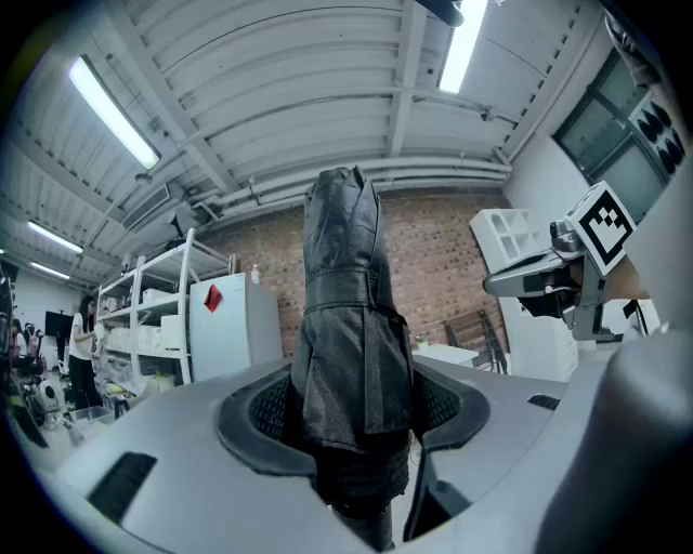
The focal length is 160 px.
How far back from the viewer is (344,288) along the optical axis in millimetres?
88

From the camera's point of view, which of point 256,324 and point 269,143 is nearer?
point 256,324

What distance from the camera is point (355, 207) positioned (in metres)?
0.11

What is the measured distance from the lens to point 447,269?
1510mm

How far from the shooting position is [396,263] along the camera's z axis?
1546 mm

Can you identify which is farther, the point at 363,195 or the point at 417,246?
the point at 417,246

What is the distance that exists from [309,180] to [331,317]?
1.82 m

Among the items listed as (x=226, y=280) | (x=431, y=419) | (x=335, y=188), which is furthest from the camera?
(x=226, y=280)

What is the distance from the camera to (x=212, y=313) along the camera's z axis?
0.88 m

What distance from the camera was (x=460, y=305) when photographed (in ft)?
4.65

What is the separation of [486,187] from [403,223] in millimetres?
1607

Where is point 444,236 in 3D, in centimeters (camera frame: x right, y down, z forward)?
(101.9, -43.6, 160.2)

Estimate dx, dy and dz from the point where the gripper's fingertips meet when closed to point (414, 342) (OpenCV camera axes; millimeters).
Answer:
(565, 539, 1245)

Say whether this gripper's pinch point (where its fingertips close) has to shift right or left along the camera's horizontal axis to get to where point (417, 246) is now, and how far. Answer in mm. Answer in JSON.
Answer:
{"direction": "right", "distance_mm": 677}

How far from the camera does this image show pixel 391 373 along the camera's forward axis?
79 millimetres

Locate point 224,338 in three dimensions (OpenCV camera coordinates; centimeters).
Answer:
(-78.2, 38.4, 83.8)

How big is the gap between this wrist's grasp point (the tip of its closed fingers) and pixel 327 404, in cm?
4.6

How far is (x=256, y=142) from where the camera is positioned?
120.3 centimetres

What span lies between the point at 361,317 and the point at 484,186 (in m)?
2.88

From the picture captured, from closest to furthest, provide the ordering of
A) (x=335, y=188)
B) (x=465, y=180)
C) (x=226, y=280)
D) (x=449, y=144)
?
(x=335, y=188) → (x=226, y=280) → (x=449, y=144) → (x=465, y=180)

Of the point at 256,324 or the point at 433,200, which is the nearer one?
the point at 256,324

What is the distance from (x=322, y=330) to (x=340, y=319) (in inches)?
0.50

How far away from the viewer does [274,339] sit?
1208 millimetres

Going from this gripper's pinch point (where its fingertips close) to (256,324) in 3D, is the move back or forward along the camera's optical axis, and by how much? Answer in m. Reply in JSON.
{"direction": "forward", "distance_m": 0.881}

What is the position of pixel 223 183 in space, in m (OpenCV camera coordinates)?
(-1.320, -0.976, 1.317)

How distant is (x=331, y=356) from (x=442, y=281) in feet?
5.49

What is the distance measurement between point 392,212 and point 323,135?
1082 mm
